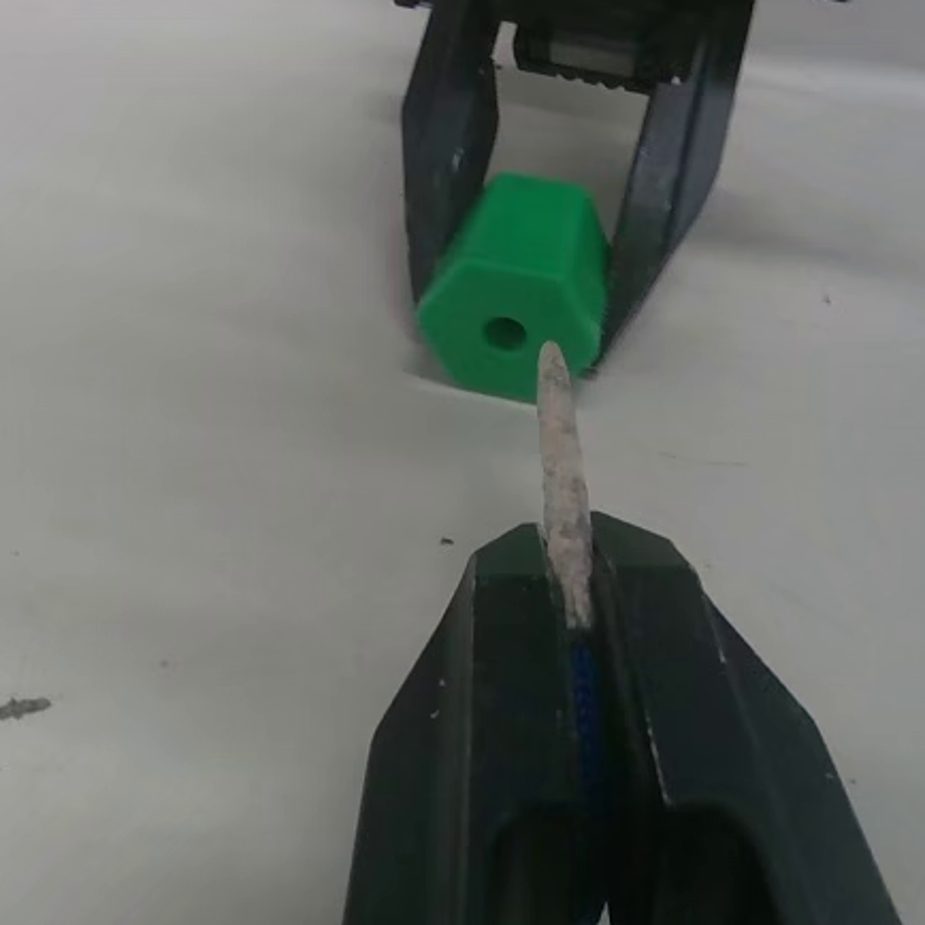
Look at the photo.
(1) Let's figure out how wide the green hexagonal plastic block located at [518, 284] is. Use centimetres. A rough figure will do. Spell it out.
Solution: three centimetres
